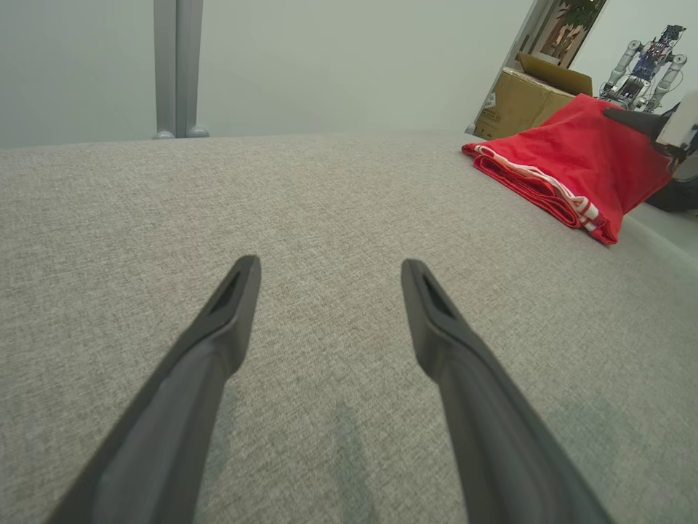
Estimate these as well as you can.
what's the gap in depth from the surface at column 3, row 446 to the surface at column 379, row 111
A rough figure will do. Reply in plain English.
About 657 millimetres.
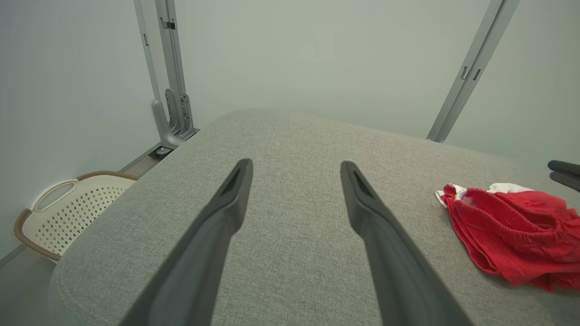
what's the gap in depth from the surface at column 430, row 79 to the surface at column 186, row 112
A rough figure will do. Reply in plain English.
About 165 millimetres.
